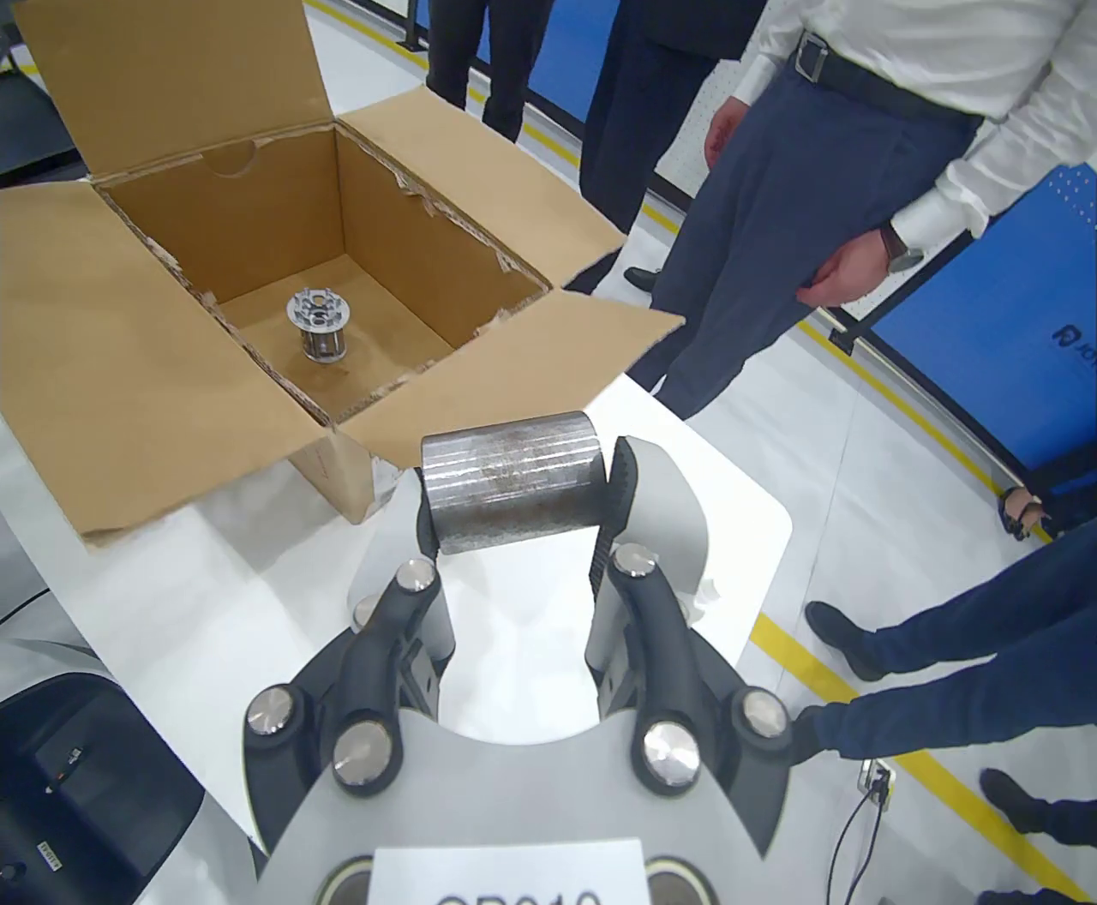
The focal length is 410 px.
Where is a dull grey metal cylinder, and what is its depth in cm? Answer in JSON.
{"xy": [505, 481], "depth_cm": 11.3}
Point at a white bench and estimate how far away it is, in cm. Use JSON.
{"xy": [213, 590], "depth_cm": 32.0}
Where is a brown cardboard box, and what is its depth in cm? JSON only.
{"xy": [112, 342], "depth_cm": 20.7}
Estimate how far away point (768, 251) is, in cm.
69.3
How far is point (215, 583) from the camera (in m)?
0.322
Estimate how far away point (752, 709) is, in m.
0.066
